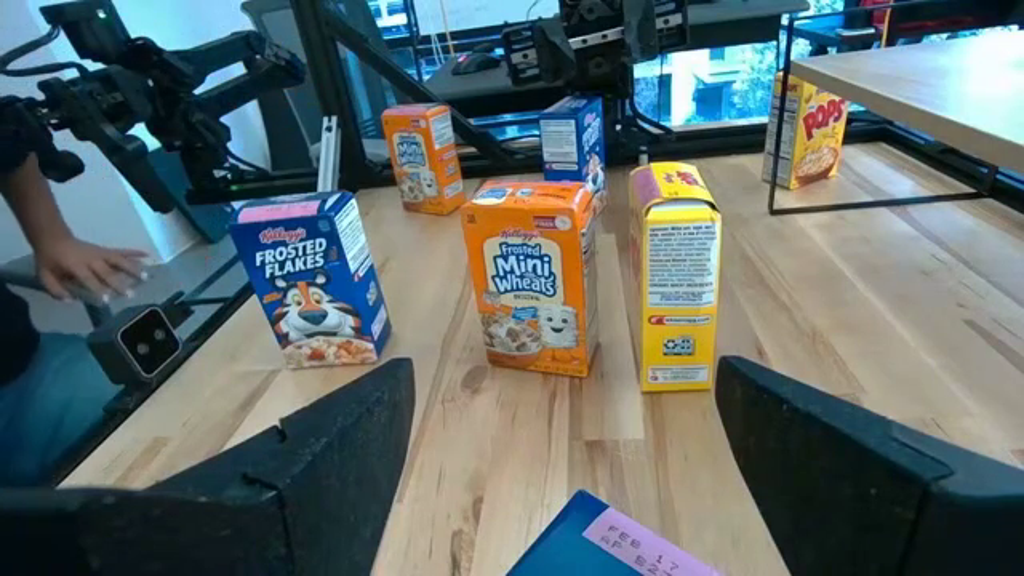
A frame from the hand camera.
What is the longest measurement of the orange box @ (418, 122), in inches? Tell me briefly. Around 5.0 inches long.
Check the length of the blue cereal box @ (296, 232). (Unit: inches) Tell me briefly. 5.0 inches or so.
In terms of depth, which comes first from the camera: the orange box @ (418, 122) or the blue cereal box @ (296, 232)? Tell me briefly. That would be the blue cereal box.
